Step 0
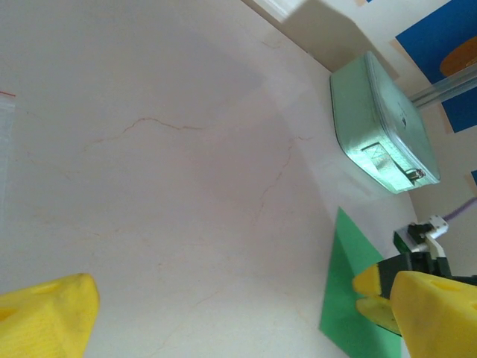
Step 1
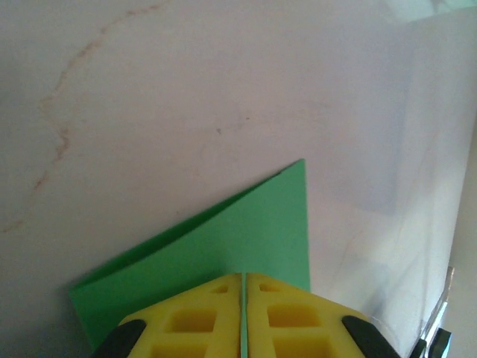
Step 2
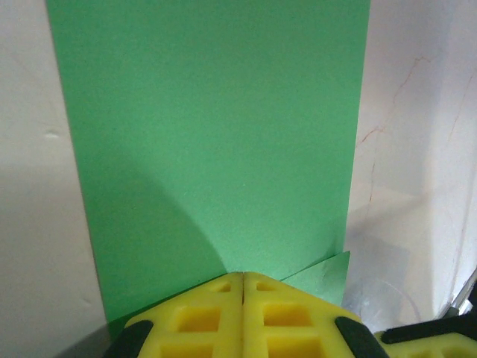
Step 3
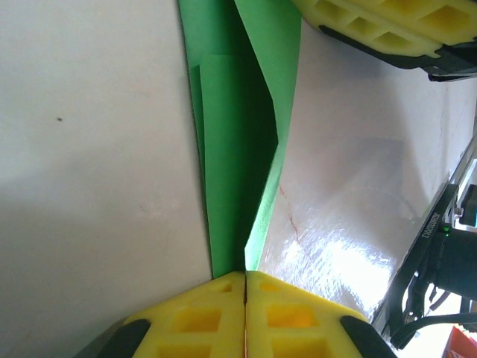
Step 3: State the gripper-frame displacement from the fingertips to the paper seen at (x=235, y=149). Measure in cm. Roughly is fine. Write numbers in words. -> Left zero centimetres, up four centimetres, forward one centimetre.
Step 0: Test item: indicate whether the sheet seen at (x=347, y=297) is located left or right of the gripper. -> Right.
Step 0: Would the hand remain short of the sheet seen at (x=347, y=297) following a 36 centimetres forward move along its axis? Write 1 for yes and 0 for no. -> 0
